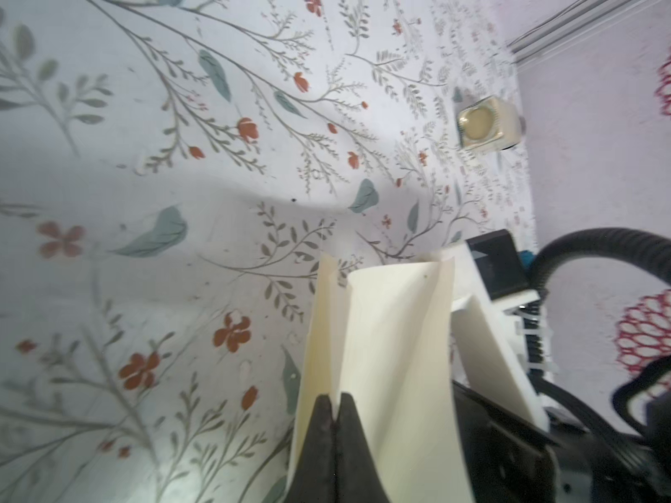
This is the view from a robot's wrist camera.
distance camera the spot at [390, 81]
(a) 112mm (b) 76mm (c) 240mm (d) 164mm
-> c
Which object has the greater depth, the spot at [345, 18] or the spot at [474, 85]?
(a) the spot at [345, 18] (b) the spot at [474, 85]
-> b
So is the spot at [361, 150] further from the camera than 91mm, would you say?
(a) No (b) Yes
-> b
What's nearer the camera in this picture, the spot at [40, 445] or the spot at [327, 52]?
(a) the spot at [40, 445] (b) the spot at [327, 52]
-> a
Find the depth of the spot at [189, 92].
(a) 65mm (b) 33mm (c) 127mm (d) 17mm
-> c
